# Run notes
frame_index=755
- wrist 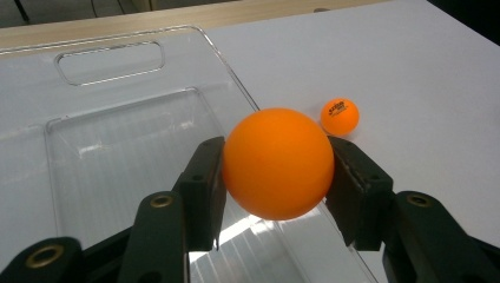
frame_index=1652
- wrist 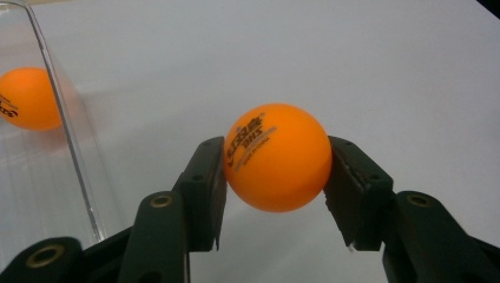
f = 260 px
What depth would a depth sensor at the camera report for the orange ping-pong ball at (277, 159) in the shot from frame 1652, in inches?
3.0

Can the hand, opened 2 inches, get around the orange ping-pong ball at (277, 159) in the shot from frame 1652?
yes

